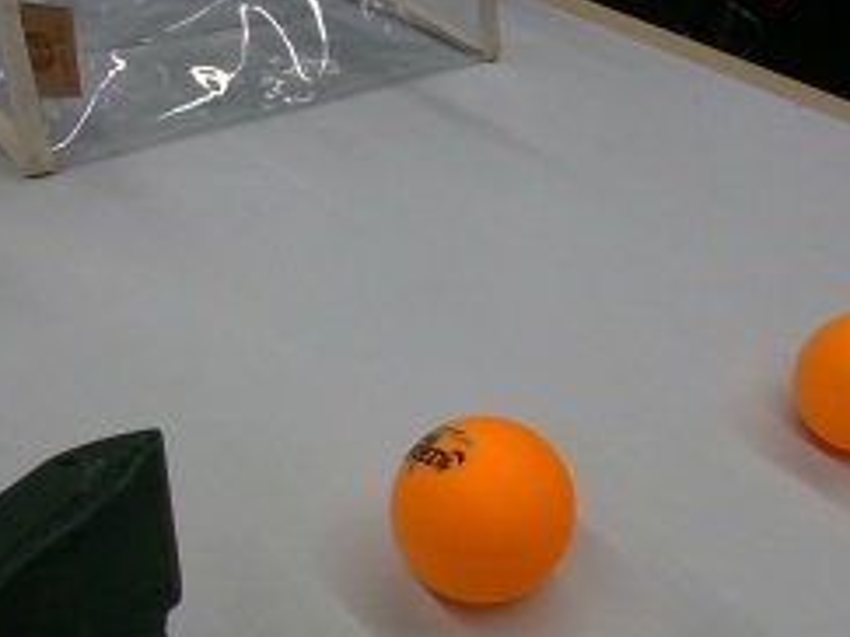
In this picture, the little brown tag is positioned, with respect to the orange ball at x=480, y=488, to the left.
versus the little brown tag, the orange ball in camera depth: closer
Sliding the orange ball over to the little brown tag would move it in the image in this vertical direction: up.
